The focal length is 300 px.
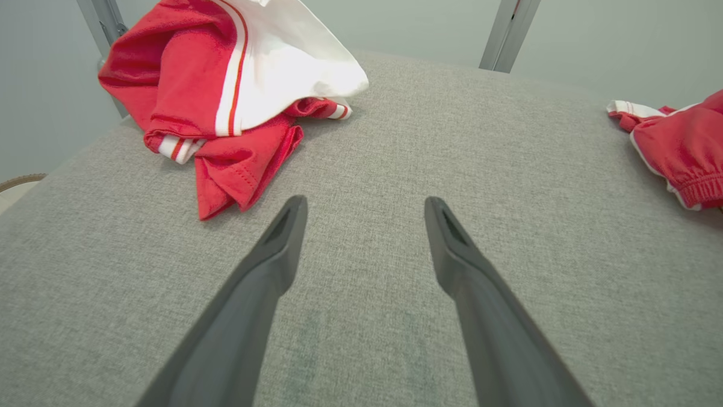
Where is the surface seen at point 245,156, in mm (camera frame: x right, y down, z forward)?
(-73, -29, 182)

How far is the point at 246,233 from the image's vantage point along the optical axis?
173 mm

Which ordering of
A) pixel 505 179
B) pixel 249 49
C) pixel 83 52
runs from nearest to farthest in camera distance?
pixel 505 179
pixel 249 49
pixel 83 52

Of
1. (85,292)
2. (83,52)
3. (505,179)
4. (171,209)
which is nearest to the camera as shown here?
(85,292)

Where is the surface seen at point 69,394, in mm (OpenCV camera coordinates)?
(-128, 84, 121)

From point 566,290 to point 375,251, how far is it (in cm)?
10.8

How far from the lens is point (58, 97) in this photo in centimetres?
48.9

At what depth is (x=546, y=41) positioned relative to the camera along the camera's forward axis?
0.60 m

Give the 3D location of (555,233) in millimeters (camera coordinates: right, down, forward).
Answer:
(122, 19, 187)

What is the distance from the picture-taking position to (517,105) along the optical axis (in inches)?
11.69

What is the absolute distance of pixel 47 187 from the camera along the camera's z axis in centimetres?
19.5

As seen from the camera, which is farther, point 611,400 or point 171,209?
point 171,209

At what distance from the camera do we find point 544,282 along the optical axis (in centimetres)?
16.6

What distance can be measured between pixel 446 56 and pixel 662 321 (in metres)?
0.65

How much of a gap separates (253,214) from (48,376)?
0.388ft

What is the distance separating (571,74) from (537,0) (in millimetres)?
184

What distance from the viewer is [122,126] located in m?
0.25

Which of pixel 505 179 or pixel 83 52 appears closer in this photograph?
pixel 505 179

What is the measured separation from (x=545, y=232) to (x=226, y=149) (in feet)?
0.69

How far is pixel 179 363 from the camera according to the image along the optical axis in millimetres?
54

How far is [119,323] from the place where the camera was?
0.14m

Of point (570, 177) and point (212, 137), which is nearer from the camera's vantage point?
point (212, 137)

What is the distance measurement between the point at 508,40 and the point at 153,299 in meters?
0.75
